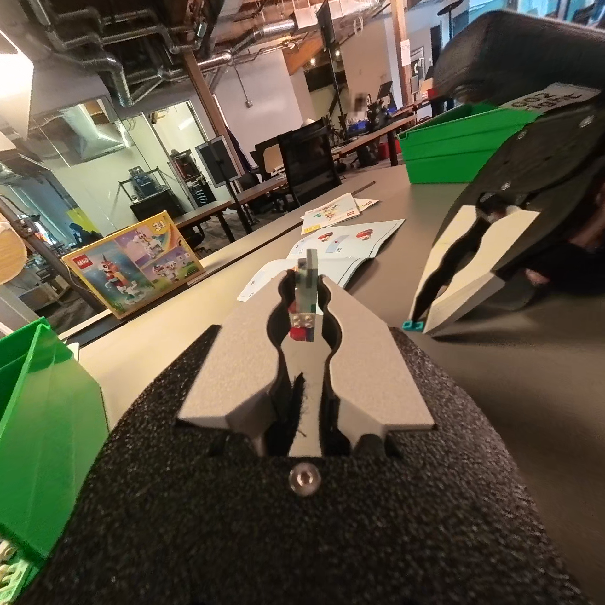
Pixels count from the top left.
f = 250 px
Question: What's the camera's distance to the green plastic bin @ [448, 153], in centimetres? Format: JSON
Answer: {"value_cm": 44.7}

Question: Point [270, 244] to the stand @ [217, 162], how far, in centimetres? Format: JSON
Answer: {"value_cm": 180.5}

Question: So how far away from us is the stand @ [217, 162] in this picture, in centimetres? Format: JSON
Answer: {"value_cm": 197.6}

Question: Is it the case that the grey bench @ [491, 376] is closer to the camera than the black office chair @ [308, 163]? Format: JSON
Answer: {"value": true}

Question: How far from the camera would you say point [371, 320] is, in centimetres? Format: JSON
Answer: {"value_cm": 9.9}

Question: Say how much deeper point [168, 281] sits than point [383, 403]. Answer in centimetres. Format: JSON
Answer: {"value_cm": 46.6}

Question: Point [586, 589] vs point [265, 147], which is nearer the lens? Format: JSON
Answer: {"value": "point [586, 589]"}

